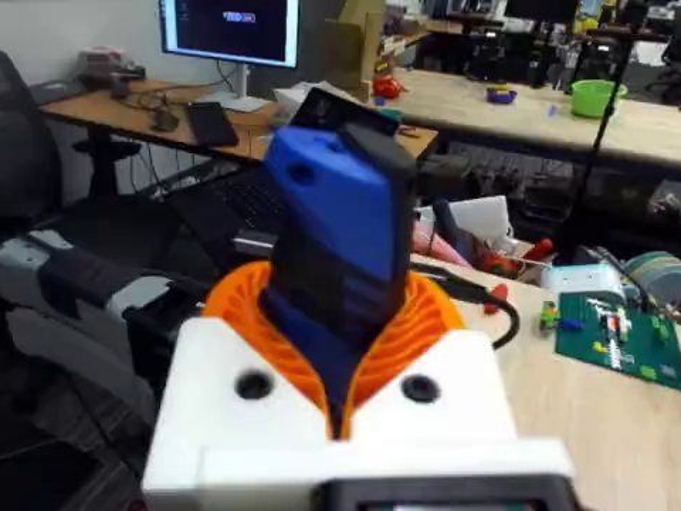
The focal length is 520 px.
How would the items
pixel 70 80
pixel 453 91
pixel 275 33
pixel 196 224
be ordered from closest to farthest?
pixel 196 224, pixel 275 33, pixel 70 80, pixel 453 91

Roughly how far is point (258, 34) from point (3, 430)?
1.570 m

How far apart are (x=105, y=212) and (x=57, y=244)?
151.1 cm

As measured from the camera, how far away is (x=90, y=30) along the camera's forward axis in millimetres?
2312

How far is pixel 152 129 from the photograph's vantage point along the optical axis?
67.05 inches

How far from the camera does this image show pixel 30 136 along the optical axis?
1710 millimetres

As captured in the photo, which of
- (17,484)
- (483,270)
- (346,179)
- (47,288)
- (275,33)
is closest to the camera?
(346,179)

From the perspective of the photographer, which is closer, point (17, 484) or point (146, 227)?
point (17, 484)

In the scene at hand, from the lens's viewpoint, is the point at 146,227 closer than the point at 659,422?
No

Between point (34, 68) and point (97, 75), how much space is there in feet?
0.880

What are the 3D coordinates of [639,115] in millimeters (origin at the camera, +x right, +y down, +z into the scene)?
(1371, -644, 2430)

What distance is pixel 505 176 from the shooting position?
3.040m

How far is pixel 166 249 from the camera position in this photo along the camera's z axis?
1.713 metres

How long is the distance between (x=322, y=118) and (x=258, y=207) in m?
0.233

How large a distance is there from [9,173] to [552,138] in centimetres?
193.3

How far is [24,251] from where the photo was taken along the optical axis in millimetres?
457

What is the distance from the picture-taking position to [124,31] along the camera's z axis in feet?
8.116

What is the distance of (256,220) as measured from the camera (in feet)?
3.247

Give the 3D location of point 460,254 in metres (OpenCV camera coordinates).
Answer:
(0.252, -0.002, 1.107)

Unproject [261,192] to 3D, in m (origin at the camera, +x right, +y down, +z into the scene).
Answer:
(-0.168, -0.135, 1.098)

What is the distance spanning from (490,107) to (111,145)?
1614 mm

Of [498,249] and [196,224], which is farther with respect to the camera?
[498,249]

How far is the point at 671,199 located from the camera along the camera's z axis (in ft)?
8.908
